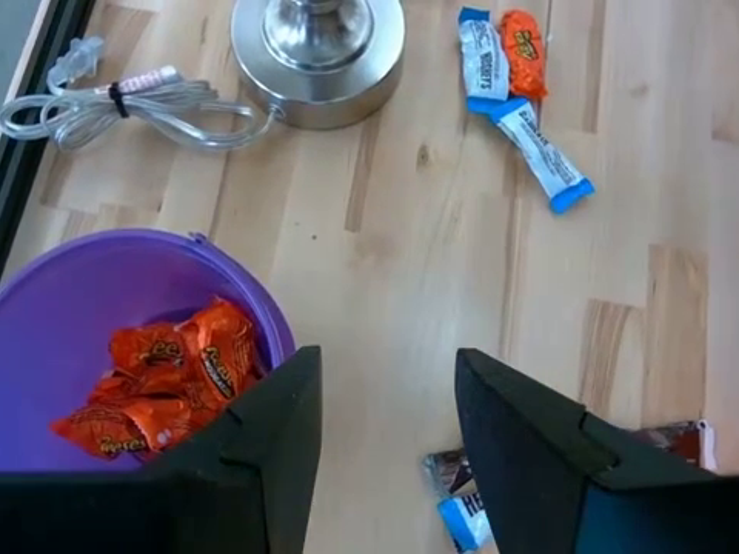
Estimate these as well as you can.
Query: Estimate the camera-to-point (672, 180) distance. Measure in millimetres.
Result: 380
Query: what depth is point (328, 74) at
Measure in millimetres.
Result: 345
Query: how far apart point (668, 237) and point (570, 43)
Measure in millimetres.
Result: 170
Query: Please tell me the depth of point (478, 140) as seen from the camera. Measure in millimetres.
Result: 377
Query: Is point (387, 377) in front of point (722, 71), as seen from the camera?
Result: yes
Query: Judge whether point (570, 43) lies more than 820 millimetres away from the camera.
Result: no
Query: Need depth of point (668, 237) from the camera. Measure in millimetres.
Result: 369
